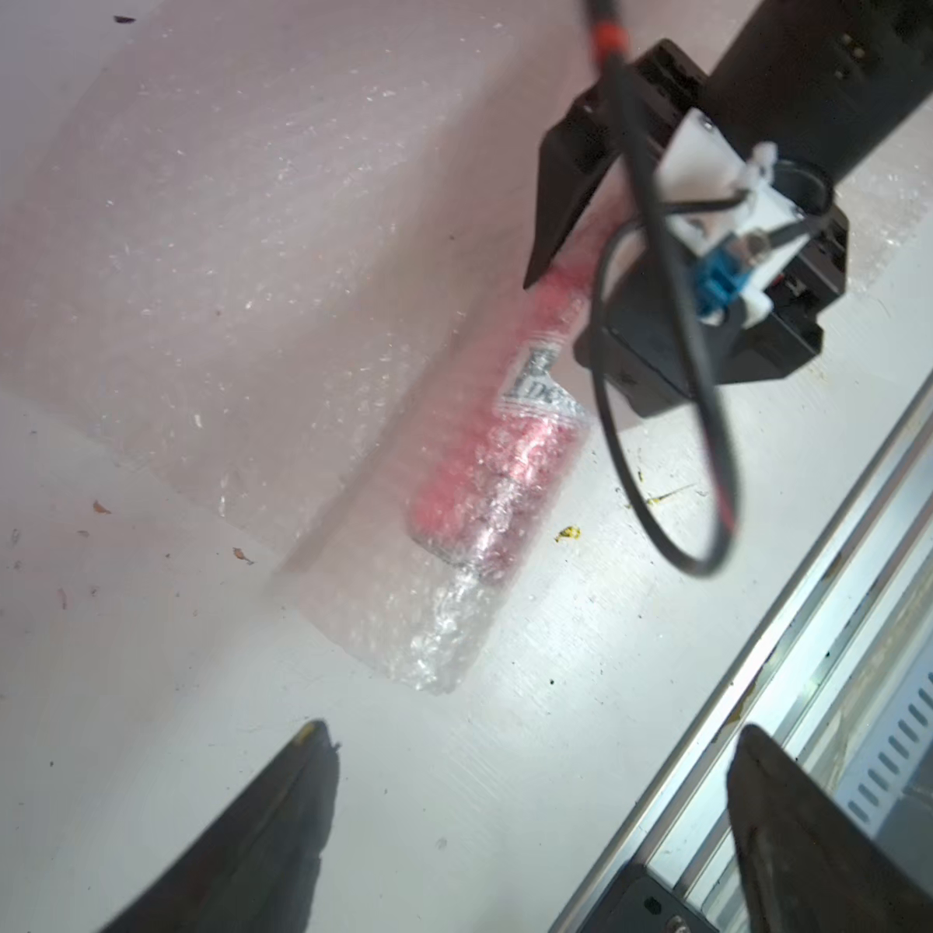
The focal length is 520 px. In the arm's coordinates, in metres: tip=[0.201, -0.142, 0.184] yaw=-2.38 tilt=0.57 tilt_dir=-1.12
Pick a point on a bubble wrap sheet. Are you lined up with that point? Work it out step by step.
Bubble wrap sheet: at (266, 228)
Where the gripper would land: (459, 591)
Gap right in the picture ≈ -0.094 m
Gap up in the picture ≈ 0.165 m
Picture right, in the arm's axes = (cos(yaw), sin(yaw)) = (cos(-2.38), sin(-2.38)) = (-0.724, -0.690)
Picture up, in the arm's axes = (-sin(yaw), cos(yaw)) = (0.690, -0.724)
Move = gap right × picture right + gap up × picture up = -0.094 × (-0.724, -0.690) + 0.165 × (0.690, -0.724) = (0.182, -0.055) m
Goal = tip + move = (0.201, -0.142) + (0.182, -0.055) = (0.383, -0.197) m
Distance to move = √(0.182² + (-0.055)²) = 0.190 m
Lined up (within 0.02 m)? 0.190 ≥ 0.02, so no
